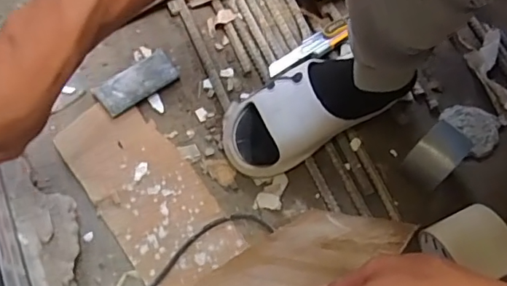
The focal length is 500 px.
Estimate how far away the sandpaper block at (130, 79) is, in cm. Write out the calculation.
Edges: (101, 105), (171, 61)
True size ≈ 11.5 cm
Apparent size = √((171 − 101)² + (105 − 61)²) = 83 px
Distance = focal length × true size ÷ apparent size = 500 × 11.5 ÷ 83 = 69.3 cm
